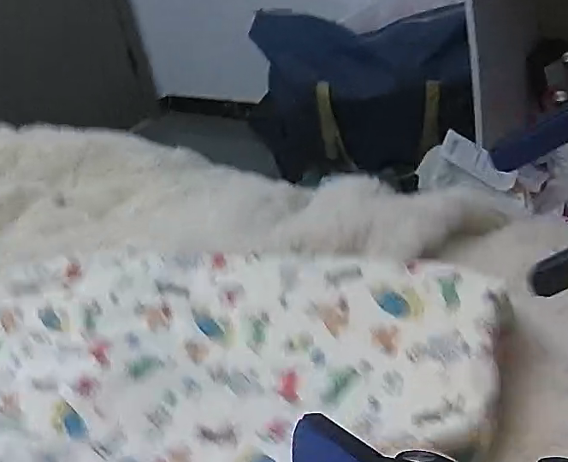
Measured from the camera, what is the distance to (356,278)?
12.85 inches

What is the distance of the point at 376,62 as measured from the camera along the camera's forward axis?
1.353 metres

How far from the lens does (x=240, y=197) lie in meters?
0.504

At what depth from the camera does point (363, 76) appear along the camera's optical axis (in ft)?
4.472

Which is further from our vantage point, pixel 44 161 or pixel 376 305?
pixel 44 161

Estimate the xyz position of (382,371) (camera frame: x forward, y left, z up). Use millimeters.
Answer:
(280, -46, -61)

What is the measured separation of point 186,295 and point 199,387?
6.7 cm

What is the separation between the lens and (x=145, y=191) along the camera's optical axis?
0.607 meters

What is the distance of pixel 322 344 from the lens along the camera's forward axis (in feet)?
1.003

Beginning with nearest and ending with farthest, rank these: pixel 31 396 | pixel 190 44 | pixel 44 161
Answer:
pixel 31 396 → pixel 44 161 → pixel 190 44

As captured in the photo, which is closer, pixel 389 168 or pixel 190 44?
pixel 389 168

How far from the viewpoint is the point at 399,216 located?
0.430m

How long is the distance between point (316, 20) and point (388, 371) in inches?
49.56

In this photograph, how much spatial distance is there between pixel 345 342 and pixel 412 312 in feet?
0.115

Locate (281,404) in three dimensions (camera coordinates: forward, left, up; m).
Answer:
(0.285, -0.001, -0.078)

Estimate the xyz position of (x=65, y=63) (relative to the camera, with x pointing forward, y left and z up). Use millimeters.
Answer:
(2177, 768, 617)

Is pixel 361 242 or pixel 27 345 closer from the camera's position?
pixel 27 345

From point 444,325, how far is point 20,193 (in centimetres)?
49.9

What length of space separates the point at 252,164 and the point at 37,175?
1.376m

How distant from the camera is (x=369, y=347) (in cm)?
29.3

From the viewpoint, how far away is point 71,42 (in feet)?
7.136

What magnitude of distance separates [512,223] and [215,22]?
1904mm

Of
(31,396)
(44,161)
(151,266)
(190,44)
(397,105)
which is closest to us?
(31,396)
